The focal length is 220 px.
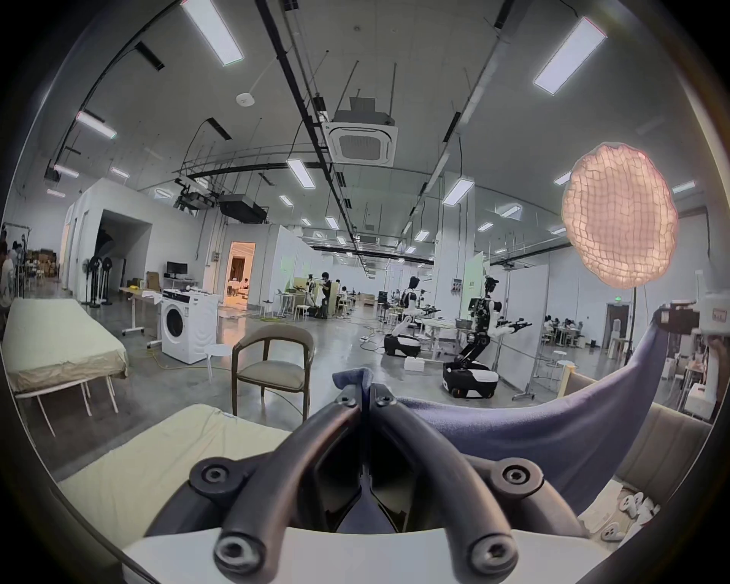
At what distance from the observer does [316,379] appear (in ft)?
8.42

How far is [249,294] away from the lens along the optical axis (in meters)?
6.74

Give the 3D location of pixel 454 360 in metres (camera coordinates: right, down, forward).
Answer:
(1.163, 0.883, 2.570)

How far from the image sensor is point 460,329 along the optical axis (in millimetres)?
3355

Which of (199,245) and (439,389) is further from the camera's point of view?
(199,245)

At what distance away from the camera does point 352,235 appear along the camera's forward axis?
7.76 meters

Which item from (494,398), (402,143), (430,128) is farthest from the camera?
(402,143)

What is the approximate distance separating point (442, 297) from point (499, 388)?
139.62 inches

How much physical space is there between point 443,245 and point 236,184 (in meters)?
7.43

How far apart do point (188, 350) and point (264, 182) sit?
750.3 centimetres

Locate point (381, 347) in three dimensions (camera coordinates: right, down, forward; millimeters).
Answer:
(348, 1181, 4507)

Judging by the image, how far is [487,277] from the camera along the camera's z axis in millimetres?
2534

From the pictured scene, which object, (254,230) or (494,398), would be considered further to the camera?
(254,230)

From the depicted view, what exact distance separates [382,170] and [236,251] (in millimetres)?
5884

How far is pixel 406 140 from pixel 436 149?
859 mm

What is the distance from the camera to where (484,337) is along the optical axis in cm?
240.1

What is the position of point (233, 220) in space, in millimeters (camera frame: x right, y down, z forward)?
(-5002, -2740, 6903)

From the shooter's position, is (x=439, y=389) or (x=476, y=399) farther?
(x=439, y=389)

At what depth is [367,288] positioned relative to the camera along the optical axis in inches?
304.33

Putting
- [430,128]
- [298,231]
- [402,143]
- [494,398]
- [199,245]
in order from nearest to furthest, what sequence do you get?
1. [494,398]
2. [430,128]
3. [402,143]
4. [199,245]
5. [298,231]

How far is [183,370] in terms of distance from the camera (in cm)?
174.9

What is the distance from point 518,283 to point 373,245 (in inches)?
234.37

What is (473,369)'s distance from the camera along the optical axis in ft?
8.02
